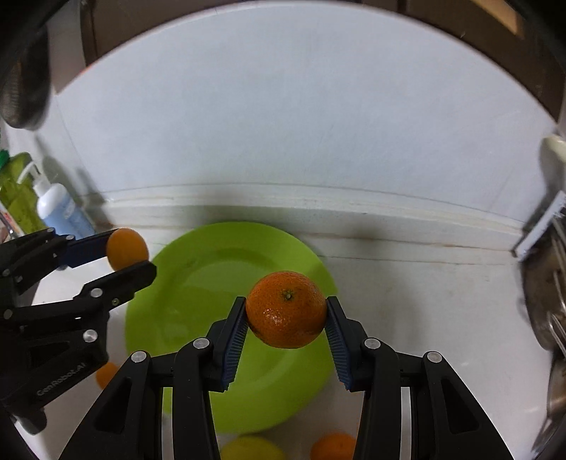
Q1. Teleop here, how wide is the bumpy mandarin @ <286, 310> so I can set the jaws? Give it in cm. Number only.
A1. 3.9

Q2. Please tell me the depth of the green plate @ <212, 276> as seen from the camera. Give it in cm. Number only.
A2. 22.4

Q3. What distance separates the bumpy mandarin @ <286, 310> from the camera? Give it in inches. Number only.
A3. 3.7

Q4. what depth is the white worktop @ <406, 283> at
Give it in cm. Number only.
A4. 22.0

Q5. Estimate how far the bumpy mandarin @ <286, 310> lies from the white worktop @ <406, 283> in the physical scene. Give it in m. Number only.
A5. 0.187

